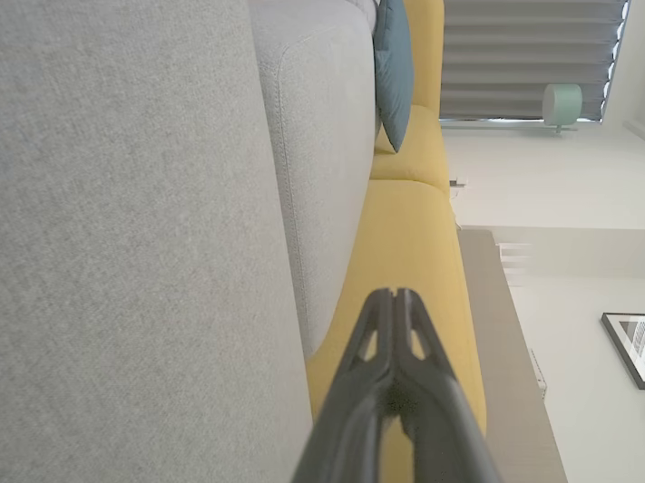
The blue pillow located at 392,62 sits 1.62 m from the camera.
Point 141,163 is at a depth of 0.22 m.
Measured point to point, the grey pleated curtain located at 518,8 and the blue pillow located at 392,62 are 2.31 m apart.
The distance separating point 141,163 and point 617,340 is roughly 1.92 m.
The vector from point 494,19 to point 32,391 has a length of 3.87 m.
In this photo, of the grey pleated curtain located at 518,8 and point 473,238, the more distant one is the grey pleated curtain located at 518,8.
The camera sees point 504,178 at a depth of 2.52 m.
